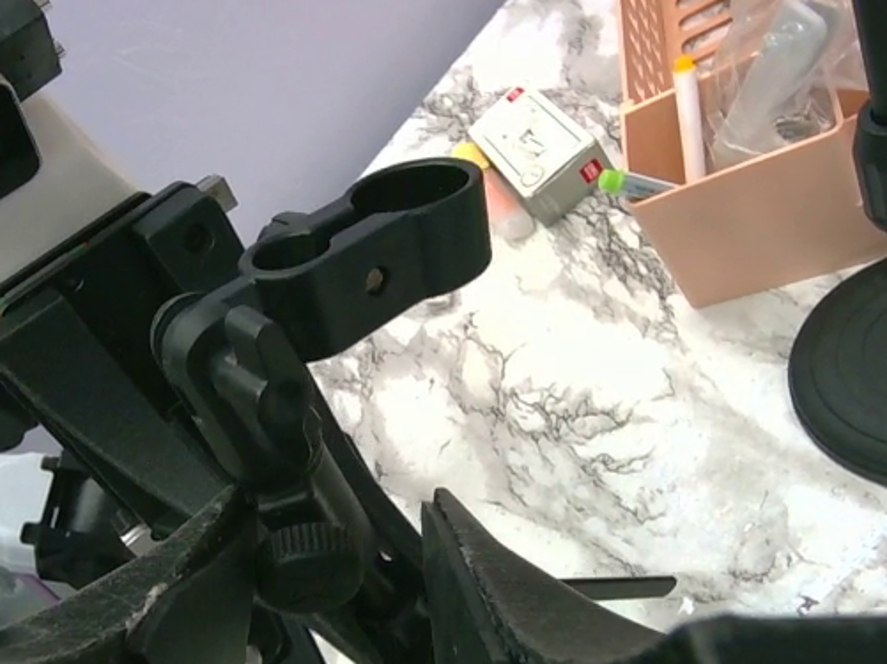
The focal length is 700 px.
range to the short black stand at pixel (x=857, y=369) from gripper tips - 25.5 cm
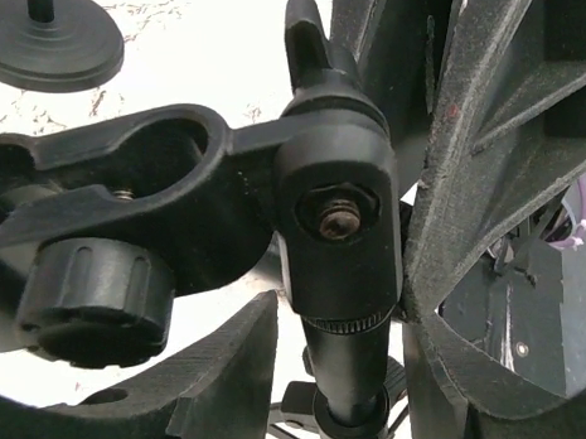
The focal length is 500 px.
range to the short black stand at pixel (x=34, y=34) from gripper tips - 35.7 cm
